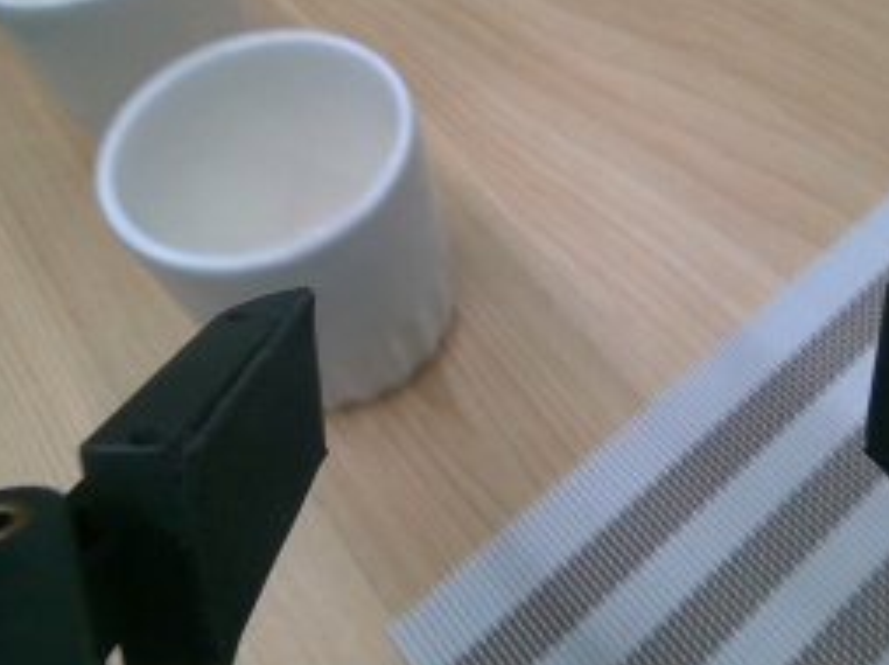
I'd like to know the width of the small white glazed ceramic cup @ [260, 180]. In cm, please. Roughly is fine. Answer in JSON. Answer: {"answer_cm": 9}
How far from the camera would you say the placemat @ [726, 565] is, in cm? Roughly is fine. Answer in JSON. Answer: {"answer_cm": 17}
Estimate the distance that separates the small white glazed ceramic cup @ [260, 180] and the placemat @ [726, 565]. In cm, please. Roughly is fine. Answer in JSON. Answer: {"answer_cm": 14}
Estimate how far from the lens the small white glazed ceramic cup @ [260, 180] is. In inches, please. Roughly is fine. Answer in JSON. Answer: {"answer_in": 7}
